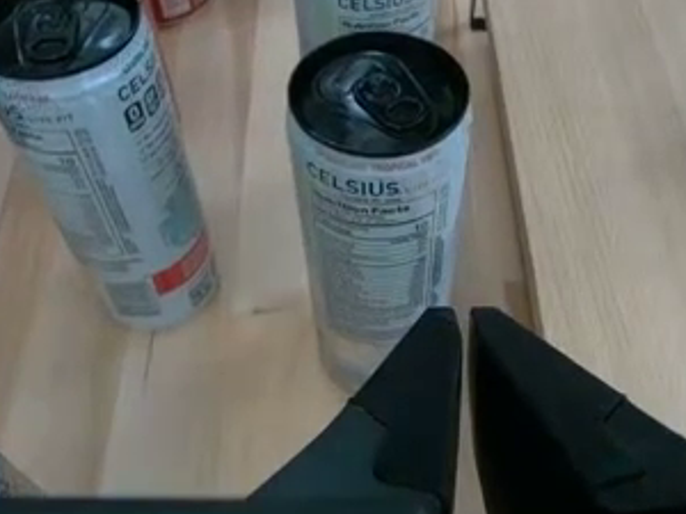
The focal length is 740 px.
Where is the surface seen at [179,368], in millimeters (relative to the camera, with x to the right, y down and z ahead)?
(-72, 49, 341)

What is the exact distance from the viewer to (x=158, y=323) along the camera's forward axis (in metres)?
0.345

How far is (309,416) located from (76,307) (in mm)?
125

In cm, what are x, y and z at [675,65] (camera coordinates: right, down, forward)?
(17.9, -10.3, 38.1)

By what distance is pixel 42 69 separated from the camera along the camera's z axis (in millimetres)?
230

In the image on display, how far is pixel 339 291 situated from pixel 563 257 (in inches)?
4.31

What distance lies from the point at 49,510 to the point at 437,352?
0.056 m

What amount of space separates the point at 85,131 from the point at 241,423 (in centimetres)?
14.4

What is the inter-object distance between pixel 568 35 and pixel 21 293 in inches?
12.26

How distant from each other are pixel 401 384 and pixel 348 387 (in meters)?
0.253

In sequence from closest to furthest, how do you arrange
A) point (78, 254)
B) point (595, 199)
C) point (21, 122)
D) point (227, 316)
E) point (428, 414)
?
point (428, 414) → point (21, 122) → point (78, 254) → point (595, 199) → point (227, 316)

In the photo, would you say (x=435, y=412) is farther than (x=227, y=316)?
No

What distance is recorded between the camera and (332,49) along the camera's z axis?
0.231 m

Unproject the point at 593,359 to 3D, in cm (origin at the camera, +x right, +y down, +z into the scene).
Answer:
(9.9, 4.0, 28.7)

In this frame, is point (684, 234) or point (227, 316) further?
point (227, 316)

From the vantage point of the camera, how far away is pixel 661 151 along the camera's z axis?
347mm

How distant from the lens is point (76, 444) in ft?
1.062

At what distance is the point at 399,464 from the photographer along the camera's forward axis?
6.3cm

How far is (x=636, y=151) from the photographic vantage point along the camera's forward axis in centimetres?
34.7

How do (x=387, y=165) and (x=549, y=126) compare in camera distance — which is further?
(x=549, y=126)

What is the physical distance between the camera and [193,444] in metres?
0.322

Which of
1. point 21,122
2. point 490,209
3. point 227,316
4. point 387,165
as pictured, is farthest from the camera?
point 490,209

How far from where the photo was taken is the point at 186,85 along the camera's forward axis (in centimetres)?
44.6
